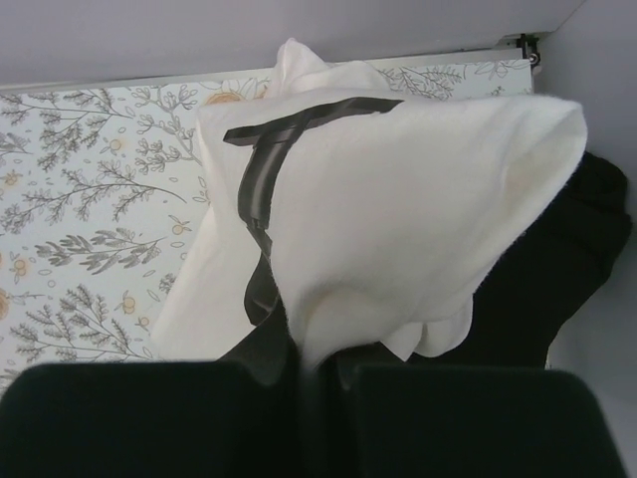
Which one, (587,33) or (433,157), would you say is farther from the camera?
(587,33)

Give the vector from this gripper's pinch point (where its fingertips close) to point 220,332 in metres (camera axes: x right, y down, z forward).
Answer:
(-0.062, 0.038, 0.103)

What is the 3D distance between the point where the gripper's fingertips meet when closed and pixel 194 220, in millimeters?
205

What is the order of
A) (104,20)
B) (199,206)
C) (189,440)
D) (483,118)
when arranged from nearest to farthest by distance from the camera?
(189,440) < (483,118) < (104,20) < (199,206)

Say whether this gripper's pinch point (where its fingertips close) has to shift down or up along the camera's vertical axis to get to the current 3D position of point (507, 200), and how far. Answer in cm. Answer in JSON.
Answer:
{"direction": "up", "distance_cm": 3.0}

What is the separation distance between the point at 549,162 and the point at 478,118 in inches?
0.86

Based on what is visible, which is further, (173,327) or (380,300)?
(173,327)

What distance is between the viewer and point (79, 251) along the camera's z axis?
1.069ft

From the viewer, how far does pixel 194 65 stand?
32.3 centimetres

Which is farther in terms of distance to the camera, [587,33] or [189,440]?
[587,33]

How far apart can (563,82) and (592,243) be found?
0.452 feet

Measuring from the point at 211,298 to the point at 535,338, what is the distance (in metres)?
0.22

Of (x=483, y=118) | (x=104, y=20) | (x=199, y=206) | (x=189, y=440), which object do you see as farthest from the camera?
(x=199, y=206)

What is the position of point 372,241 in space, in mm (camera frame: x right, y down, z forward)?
(13, 0, 94)

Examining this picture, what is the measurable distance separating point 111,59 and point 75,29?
4.2 cm

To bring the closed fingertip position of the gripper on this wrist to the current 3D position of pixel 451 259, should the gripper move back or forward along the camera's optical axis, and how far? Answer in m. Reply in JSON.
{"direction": "back", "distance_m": 0.053}

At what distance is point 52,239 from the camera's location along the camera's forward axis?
327mm

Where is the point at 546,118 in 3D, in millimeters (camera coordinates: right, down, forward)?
(52, -28, 87)

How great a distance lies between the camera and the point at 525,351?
0.852ft

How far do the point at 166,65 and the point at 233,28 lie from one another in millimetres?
77

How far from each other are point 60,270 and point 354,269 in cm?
32.5

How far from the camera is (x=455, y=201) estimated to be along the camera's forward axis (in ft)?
0.30

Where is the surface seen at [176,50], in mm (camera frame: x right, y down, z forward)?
(-110, -149, 299)

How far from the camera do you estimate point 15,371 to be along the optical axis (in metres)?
0.33

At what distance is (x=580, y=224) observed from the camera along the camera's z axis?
249 millimetres

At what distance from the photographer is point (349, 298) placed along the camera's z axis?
0.10m

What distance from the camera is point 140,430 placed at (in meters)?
0.03
